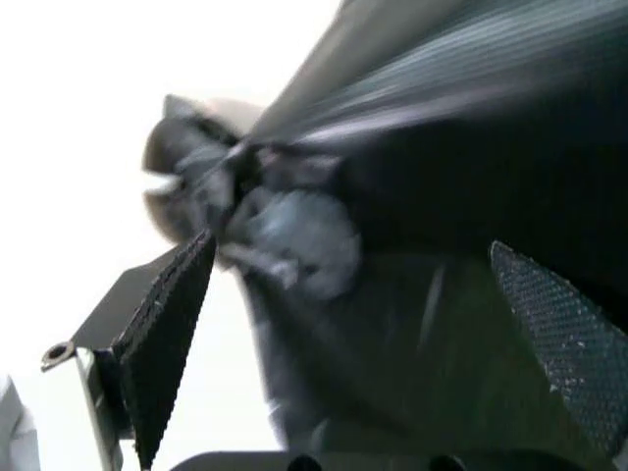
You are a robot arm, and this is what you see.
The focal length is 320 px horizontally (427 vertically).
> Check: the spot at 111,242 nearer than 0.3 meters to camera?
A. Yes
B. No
A
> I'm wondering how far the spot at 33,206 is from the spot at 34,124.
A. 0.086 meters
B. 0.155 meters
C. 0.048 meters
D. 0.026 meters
C
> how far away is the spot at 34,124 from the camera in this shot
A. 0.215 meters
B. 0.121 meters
A
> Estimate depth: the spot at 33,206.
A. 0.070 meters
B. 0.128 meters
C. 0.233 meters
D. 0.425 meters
C
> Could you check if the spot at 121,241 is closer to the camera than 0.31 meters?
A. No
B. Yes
B
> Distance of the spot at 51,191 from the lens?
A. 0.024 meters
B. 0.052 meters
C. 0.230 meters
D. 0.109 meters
C
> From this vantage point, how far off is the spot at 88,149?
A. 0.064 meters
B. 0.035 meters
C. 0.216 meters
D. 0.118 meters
C
